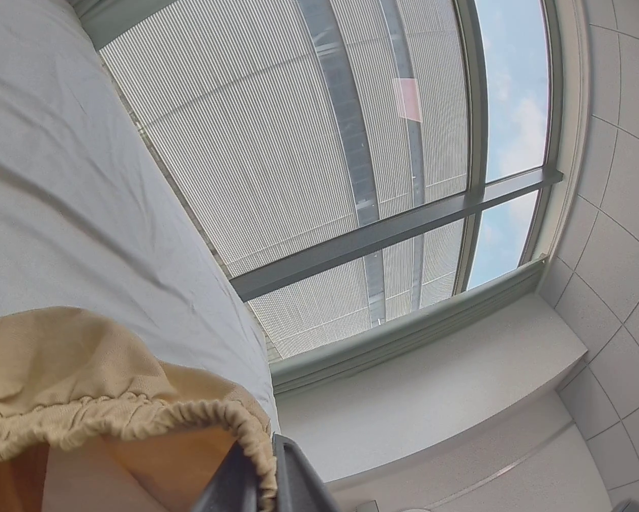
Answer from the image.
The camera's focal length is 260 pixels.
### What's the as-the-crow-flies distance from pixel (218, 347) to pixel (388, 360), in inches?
Looks like 67.7 inches.

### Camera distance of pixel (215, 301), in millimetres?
958 millimetres, roughly.

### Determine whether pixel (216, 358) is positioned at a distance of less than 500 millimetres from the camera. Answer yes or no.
no

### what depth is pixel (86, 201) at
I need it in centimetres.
Looks like 38.9 centimetres.

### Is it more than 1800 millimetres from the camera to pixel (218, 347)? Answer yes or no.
no

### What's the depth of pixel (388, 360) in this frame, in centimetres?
About 211.9 centimetres.

